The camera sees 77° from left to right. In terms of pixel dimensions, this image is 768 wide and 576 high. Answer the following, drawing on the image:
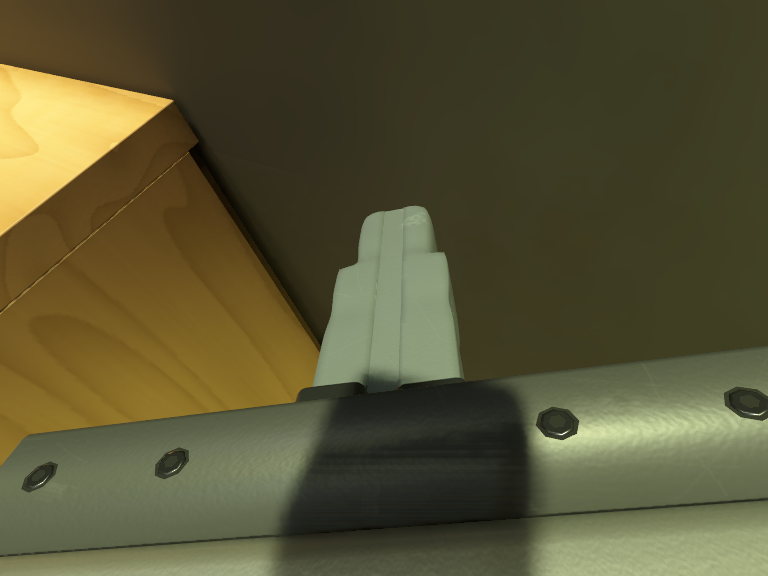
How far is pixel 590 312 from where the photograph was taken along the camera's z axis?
0.263 metres

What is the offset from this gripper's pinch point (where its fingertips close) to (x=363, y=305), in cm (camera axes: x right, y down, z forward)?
(-1.0, 2.0, -4.4)

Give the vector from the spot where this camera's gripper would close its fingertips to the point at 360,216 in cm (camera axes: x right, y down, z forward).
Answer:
(-2.1, -3.2, 17.3)

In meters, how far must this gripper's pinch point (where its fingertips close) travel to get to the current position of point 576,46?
0.088

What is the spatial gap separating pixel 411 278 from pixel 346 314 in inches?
0.68

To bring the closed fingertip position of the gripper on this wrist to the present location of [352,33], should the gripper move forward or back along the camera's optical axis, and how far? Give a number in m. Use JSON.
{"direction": "forward", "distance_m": 0.060}

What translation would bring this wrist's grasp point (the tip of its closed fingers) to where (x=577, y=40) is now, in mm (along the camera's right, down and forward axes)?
(59, -66, 9)

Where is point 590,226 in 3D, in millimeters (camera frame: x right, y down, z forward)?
(92, -27, 218)

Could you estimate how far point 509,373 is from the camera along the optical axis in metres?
0.375

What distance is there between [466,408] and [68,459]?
5.8cm

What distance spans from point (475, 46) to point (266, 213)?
26.2 centimetres

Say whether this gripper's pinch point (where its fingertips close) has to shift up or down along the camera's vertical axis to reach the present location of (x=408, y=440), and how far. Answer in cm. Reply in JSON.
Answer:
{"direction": "down", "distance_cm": 3.5}

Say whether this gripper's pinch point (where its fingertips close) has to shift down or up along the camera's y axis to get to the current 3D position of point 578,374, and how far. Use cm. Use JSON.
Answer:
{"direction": "down", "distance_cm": 2.7}

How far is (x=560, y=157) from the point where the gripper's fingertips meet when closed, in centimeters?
9.0

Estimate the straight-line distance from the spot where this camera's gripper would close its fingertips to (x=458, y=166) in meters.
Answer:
0.100

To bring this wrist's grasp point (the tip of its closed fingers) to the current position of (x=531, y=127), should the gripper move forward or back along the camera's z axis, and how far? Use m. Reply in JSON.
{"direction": "forward", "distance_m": 0.044}

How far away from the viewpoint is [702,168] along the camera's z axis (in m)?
0.169

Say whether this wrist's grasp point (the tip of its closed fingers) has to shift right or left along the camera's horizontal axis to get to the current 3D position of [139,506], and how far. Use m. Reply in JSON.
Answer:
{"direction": "left", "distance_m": 0.036}

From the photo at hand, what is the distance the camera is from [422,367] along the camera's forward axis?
8.8 cm

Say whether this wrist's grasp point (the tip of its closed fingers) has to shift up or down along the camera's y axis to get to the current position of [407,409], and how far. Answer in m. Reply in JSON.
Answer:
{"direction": "down", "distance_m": 0.032}
